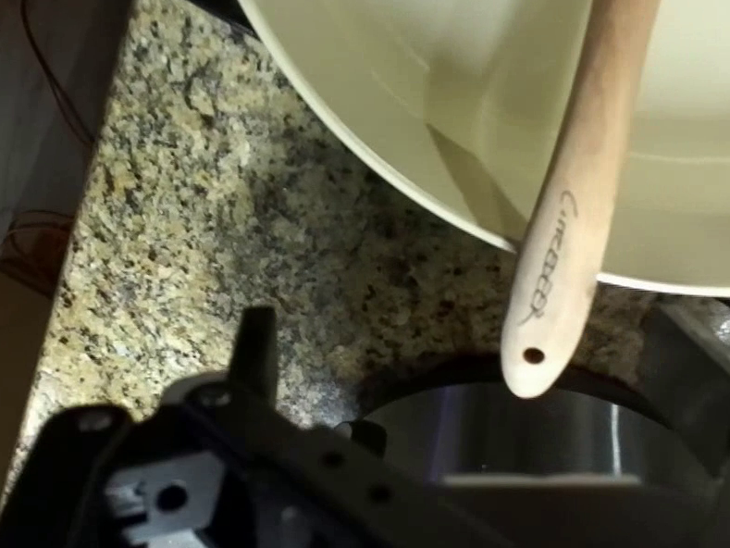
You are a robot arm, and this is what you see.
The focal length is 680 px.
Input: distance camera the surface at (532, 114)
Output: approx. 225 millimeters
Input: Which is the far one, the surface at (19, 1) or the surface at (354, 211)?
Output: the surface at (19, 1)
Input: Give me the range from the camera to the surface at (254, 294).
Output: approx. 401 millimeters
Input: how far away is the surface at (149, 318) from the camera in this shot
Output: approx. 432 millimeters
Input: How far away from the viewer does the surface at (314, 201) sit?
Output: approx. 357 millimeters
Input: Let me know whether the surface at (314, 29) is farther from the camera than 400 millimeters.
Output: no
Input: I'm wondering how far the surface at (314, 29) is from the surface at (532, 114).
Output: approx. 78 millimeters
Input: How far do you reckon the surface at (149, 318) is from the surface at (354, 211)?
Output: approx. 166 millimeters
